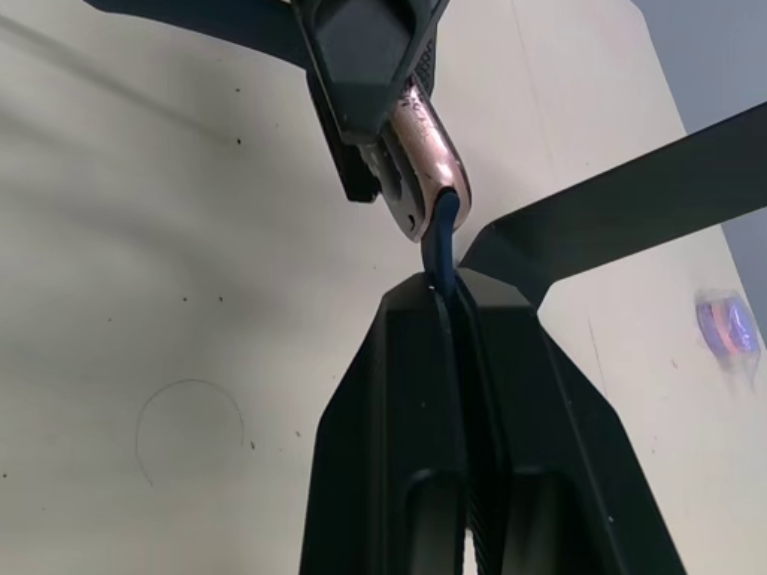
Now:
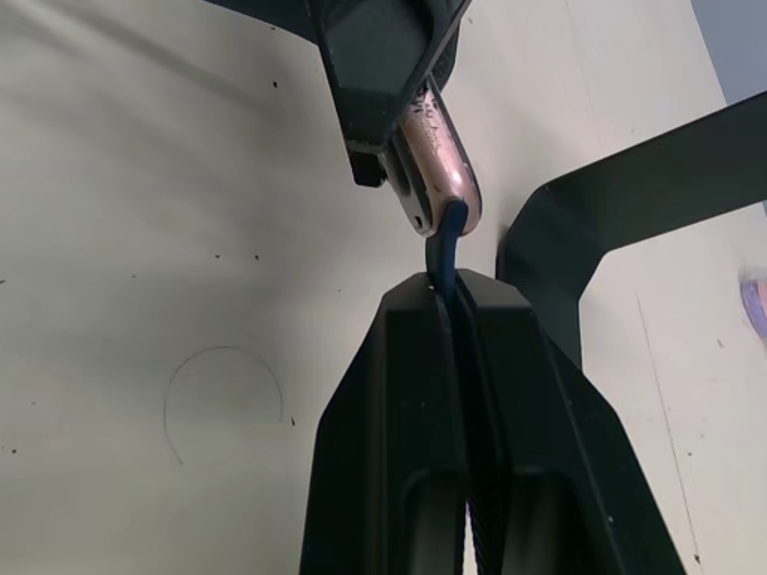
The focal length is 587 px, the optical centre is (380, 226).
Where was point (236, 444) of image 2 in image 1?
[202, 468]
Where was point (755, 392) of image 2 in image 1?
[711, 409]
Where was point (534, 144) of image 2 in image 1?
[489, 180]
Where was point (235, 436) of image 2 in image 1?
[201, 461]
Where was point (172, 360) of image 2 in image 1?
[143, 393]
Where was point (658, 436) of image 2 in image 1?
hidden
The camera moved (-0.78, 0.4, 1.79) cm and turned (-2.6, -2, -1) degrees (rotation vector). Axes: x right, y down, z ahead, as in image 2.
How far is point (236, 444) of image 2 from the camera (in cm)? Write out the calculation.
Match in image 1: (202, 468)
Lens distortion: small
Without the rotation = (202, 468) rotated by (2.6, 2, 1) degrees = (223, 432)
Parallax in x = 223 - 236 = -13 px
Pixels from centre = 223 - 380 = -157 px
Depth = (focal length * move right - pixels from centre * move ahead) / parallax = (587 * (-0.78) - (-157) * 1.79) / (-13) = (-457.86 - (-281.03)) / (-13) = -176.83 / (-13) = 13.6 cm
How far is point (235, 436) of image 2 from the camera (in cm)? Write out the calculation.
Match in image 1: (201, 461)
Lens distortion: small
Without the rotation = (201, 461) rotated by (2.6, 2, 1) degrees = (222, 426)
Parallax in x = 222 - 235 = -13 px
Pixels from centre = 222 - 380 = -158 px
Depth = (focal length * move right - pixels from centre * move ahead) / parallax = (587 * (-0.78) - (-158) * 1.79) / (-13) = (-457.86 - (-282.82)) / (-13) = -175.04 / (-13) = 13.5 cm
